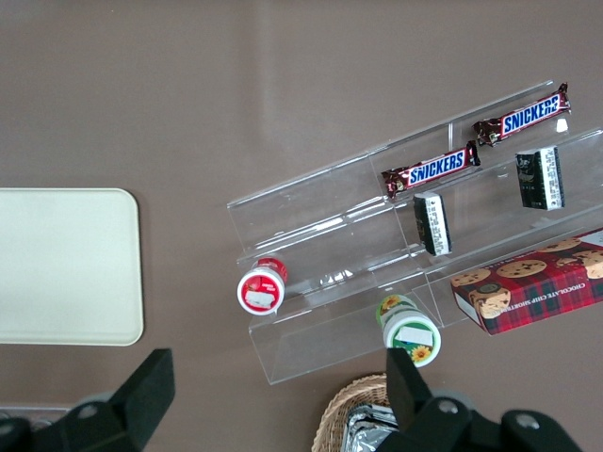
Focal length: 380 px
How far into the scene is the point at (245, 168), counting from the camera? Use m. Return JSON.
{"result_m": 0.562}

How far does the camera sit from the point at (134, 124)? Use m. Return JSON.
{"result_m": 0.564}

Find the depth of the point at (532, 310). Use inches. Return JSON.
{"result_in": 14.2}

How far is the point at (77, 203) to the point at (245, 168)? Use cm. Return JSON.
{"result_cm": 26.9}

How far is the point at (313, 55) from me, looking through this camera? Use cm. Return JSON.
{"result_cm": 53.9}

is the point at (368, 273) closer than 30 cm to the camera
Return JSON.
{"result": false}

